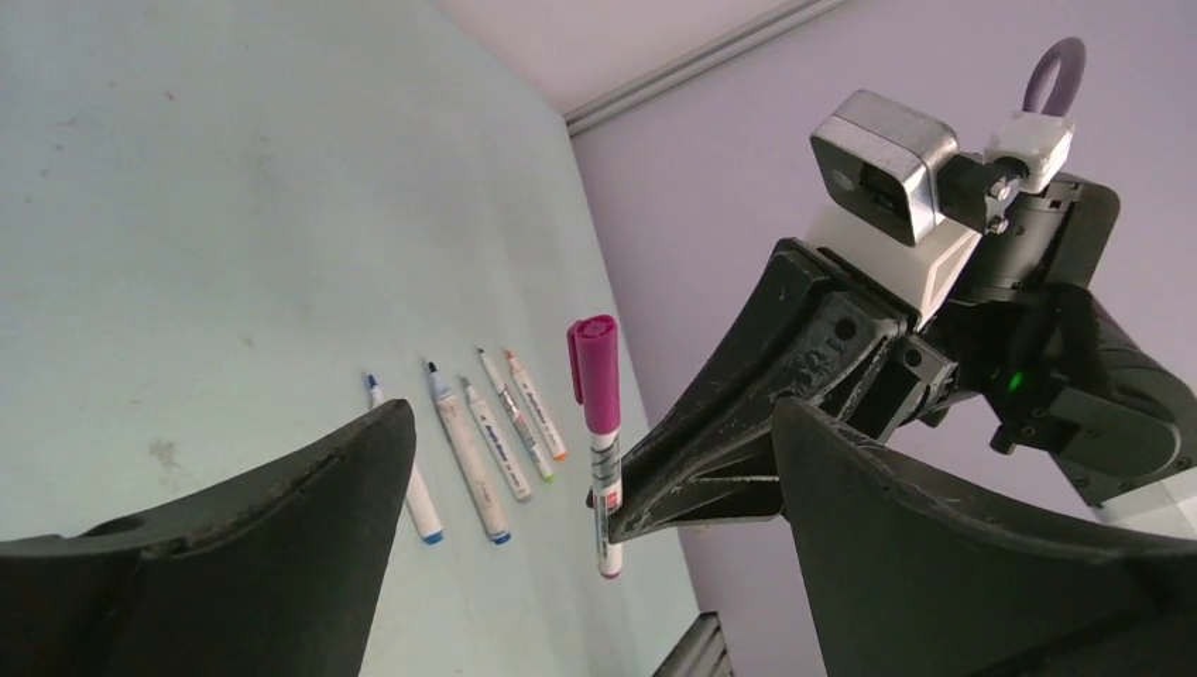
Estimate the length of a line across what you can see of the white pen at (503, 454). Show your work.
Real span ≈ 10.9 cm
Endpoints: (463, 379), (527, 500)
Span in the image = √((527 - 463)² + (500 - 379)²) = 137 px
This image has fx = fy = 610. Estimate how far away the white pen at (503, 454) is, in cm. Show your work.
Distance from the camera = focal length · real span / span in the image = 610 · 10.9 / 137 = 48.5 cm
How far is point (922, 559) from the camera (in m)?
0.080
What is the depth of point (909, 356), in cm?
21.0
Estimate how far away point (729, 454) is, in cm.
22.8
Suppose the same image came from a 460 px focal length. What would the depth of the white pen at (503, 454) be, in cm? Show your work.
Distance from the camera = focal length · real span / span in the image = 460 · 10.9 / 137 = 36.6 cm
